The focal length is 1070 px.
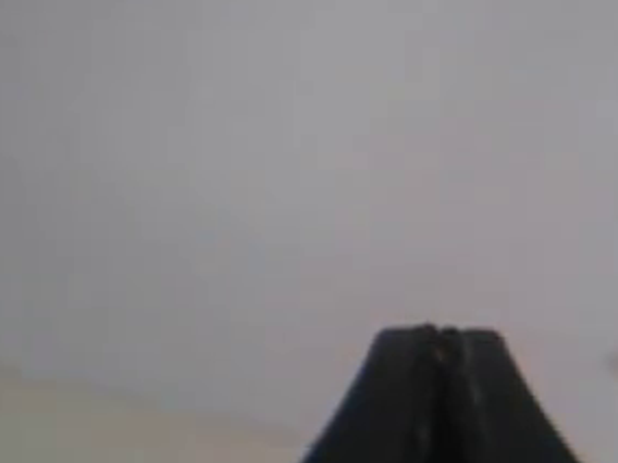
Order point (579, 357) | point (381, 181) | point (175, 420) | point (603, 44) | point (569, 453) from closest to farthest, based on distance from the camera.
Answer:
point (569, 453) < point (603, 44) < point (381, 181) < point (579, 357) < point (175, 420)

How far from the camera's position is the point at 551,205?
605 millimetres

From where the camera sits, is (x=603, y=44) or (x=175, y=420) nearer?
(x=603, y=44)

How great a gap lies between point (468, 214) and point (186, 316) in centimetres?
19.2

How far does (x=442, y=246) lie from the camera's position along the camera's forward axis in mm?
631

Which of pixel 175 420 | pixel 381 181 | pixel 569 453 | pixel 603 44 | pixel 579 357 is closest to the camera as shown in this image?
pixel 569 453

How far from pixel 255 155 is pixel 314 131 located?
38 mm

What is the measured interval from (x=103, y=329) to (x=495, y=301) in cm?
24.7

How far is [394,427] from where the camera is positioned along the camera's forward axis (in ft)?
0.308

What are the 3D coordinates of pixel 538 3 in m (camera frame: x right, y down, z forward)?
(0.119, -0.118, 0.540)

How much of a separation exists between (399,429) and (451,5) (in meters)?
0.480

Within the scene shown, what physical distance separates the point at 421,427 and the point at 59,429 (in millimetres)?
632

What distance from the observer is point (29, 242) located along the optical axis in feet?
2.228

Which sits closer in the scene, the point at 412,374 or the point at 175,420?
the point at 412,374

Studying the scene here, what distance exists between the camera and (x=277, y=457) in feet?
2.314

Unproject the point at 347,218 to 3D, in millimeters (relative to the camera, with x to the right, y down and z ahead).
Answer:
(22, -8, 631)

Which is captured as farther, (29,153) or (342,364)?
(342,364)

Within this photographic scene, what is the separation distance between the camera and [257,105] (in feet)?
1.970

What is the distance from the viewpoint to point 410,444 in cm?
9.2

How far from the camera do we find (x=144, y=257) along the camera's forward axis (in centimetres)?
67.0

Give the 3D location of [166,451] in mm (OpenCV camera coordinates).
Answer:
(-86, 134, 696)

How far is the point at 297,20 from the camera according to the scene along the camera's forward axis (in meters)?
0.569

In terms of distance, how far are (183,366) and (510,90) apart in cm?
28.3
